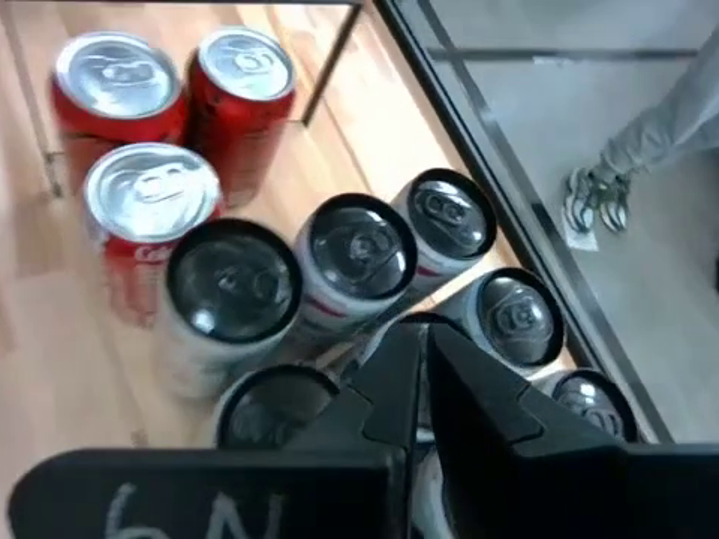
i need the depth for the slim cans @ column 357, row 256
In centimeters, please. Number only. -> 22.1
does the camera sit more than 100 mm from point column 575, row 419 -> No
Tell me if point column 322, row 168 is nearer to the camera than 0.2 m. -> No
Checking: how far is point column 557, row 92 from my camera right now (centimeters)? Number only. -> 225.7
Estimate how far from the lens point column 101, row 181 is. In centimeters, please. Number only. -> 22.1
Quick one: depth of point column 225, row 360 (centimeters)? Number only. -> 19.8
